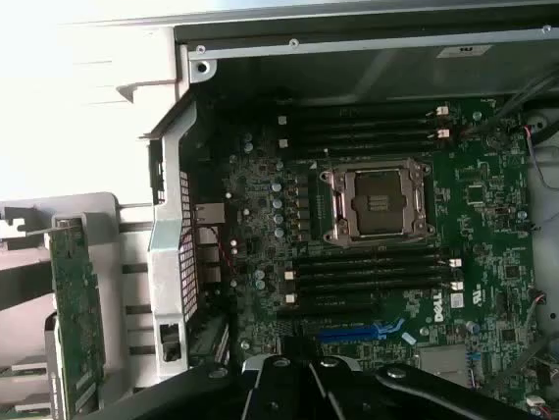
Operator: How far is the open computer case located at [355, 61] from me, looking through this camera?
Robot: about 25.5 cm
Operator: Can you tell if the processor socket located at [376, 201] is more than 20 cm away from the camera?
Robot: yes
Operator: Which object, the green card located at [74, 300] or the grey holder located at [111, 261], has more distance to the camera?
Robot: the grey holder
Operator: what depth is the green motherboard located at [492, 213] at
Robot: about 36.0 cm
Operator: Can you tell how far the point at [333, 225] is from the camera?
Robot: about 35.3 cm
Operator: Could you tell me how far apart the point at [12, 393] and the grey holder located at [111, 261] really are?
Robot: about 15.3 cm
